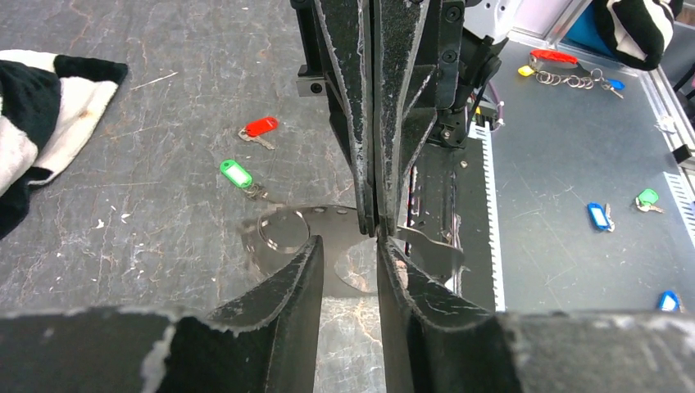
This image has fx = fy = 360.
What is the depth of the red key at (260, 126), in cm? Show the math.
Physical span ≈ 4.6 cm
Endpoints: (247, 132), (277, 120)
Span in the image = √((277 - 247)² + (132 - 120)²) = 32 px
Distance = focal length × physical span / span in the image = 360 × 4.6 / 32 = 51.7 cm
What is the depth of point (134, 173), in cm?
42.6
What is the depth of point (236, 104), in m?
0.513
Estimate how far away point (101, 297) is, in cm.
35.1
